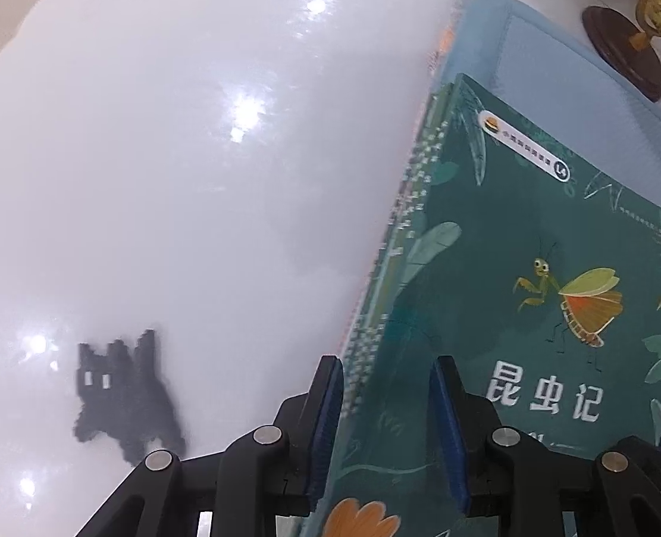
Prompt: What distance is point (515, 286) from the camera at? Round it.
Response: 0.13 meters.

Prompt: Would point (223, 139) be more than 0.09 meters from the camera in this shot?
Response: Yes.

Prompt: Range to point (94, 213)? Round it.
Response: 0.18 meters.

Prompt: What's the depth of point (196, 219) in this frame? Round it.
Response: 0.19 meters.

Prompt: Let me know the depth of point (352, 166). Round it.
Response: 0.20 meters.

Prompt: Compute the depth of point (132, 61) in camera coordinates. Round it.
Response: 0.20 meters.

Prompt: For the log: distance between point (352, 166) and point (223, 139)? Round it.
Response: 0.08 meters.

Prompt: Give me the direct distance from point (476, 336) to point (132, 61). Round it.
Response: 0.27 meters.

